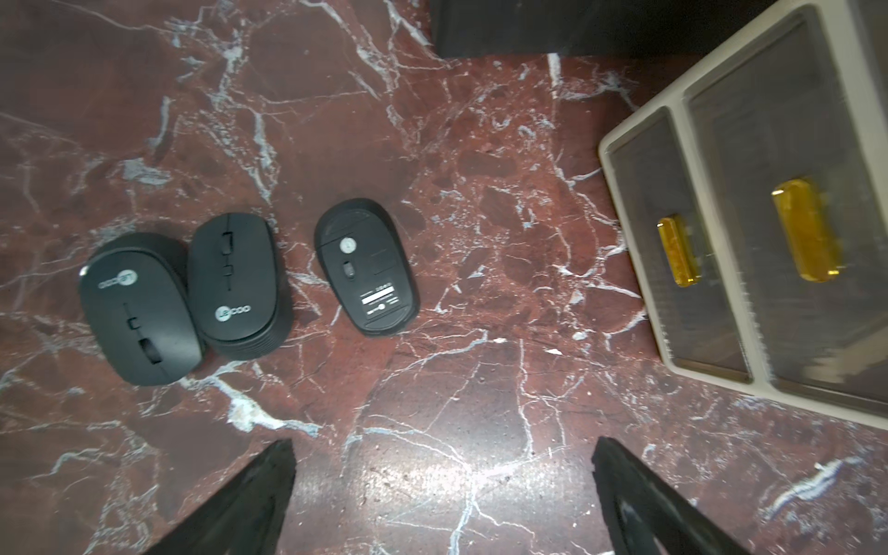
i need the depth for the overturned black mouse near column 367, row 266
22.3 cm.
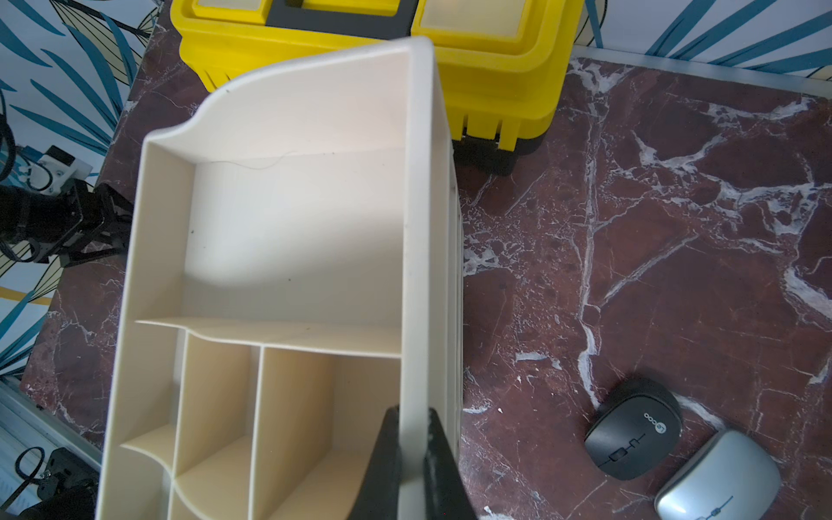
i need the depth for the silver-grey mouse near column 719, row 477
27.4 cm.
